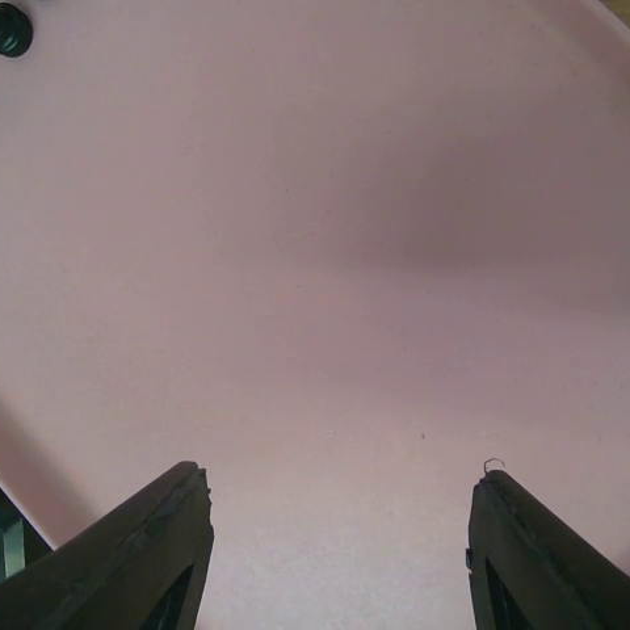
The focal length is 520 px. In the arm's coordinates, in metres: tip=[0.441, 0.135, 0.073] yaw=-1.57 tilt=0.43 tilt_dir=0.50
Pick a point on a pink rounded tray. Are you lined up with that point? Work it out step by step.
Pink rounded tray: at (334, 252)
Spot straight below the gripper: (388, 416)
Offset right in the image: about -0.016 m
Offset up in the image: about 0.048 m
Image right, in the arm's axes = (cos(yaw), sin(yaw)) = (cos(-1.57), sin(-1.57)) = (0.001, -1.000)
Image up, in the arm's axes = (-sin(yaw), cos(yaw)) = (1.000, 0.001)
Move = offset right * image right + offset up * image up = -0.016 * (0.001, -1.000) + 0.048 * (1.000, 0.001) = (0.048, 0.016) m
New position = tip + move = (0.441, 0.135) + (0.048, 0.016) = (0.489, 0.151) m
Distance to move = sqrt(0.048^2 + 0.016^2) = 0.051 m
Lined up (within 0.02 m)? 0.051 >= 0.02, so no
